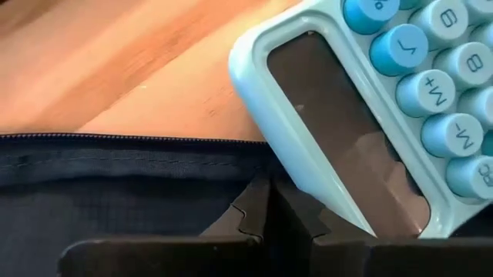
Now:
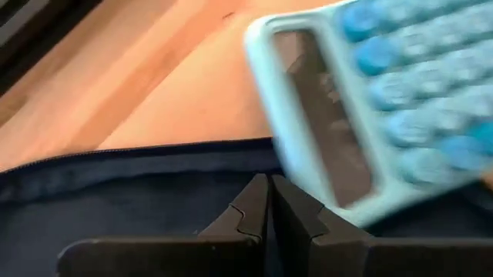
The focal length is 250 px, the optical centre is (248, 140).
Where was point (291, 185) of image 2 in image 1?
on the gripper
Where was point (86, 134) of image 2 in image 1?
[48, 118]
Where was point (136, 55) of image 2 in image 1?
[137, 21]
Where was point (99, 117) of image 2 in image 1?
[71, 97]
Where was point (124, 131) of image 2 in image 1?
[103, 123]
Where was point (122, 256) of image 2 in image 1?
on the gripper
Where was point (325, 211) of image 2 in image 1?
on the gripper
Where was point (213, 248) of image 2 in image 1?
on the gripper
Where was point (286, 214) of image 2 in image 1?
on the gripper
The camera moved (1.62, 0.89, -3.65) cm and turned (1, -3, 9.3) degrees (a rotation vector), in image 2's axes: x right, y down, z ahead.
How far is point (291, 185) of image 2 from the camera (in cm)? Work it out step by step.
Same point in image 1: it moves with the camera, so can't triangulate
Depth by eye ≈ 9.0 cm
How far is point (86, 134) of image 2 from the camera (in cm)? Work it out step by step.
Same point in image 1: (48, 118)
Lens distortion: small
With the camera's turn undone = (48, 118) rotated by (-1, 3, -9.3) degrees = (68, 153)
Parallax in y = 153 − 134 = 19 px
Pixels from centre = 153 − 140 = 13 px
Depth = (focal length × move down − pixels from centre × move ahead) ÷ parallax = (250 × 0.89 − 13 × (-3.65)) ÷ 19 = (222.5 − (-47.45)) ÷ 19 = 269.95 ÷ 19 = 14.2 cm
